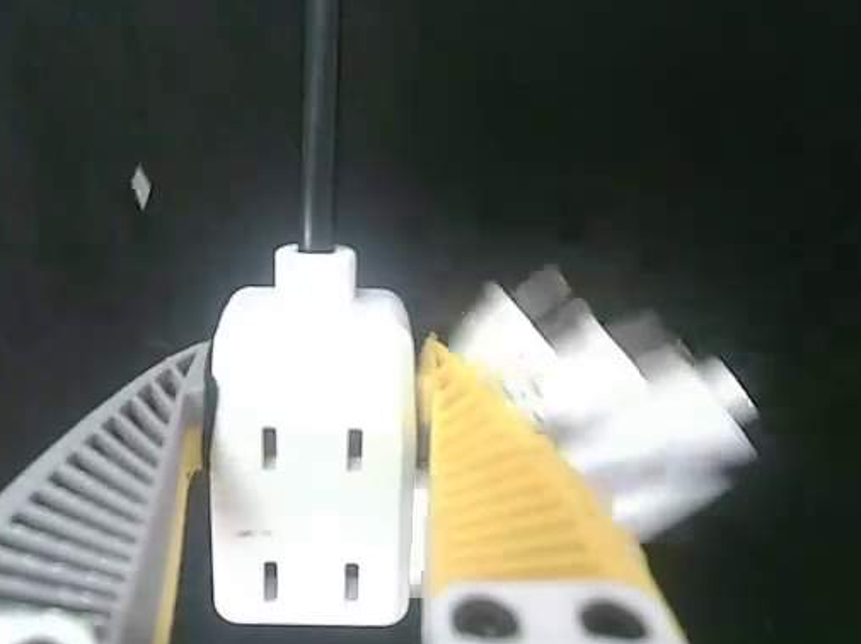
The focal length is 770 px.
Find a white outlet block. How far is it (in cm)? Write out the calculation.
Position in the image: (314, 351)
Opposite edges: (310, 623), (316, 254)
Apparent span = √((316 - 310)² + (623 - 254)²) = 369 px
Actual span ≈ 6.0 cm
Depth = focal length × actual span / apparent span = 770 × 6.0 / 369 = 12.5 cm
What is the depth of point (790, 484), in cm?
21.4
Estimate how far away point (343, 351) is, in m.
0.12
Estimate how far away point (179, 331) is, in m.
0.21
